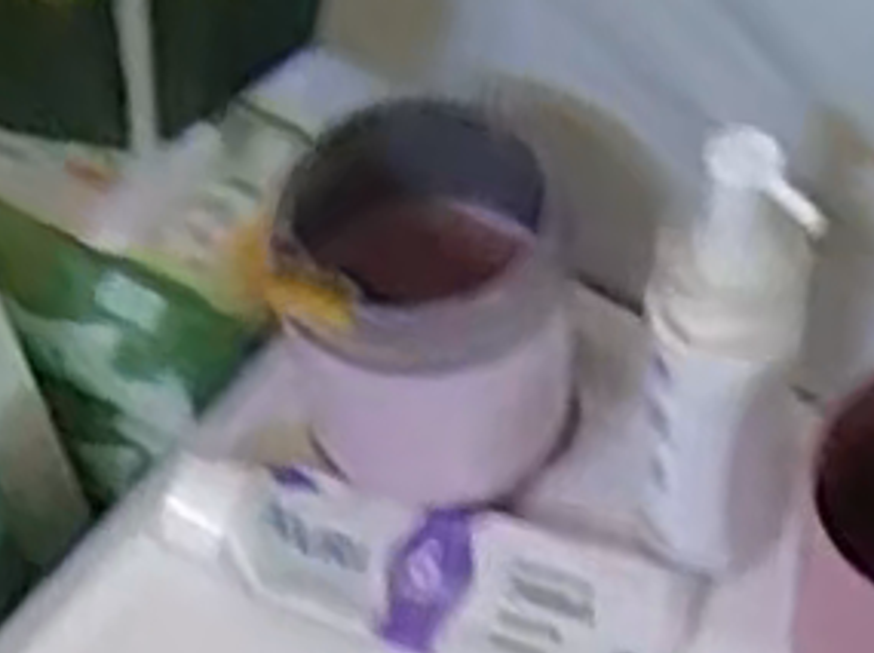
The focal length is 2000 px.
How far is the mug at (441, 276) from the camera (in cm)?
59.6
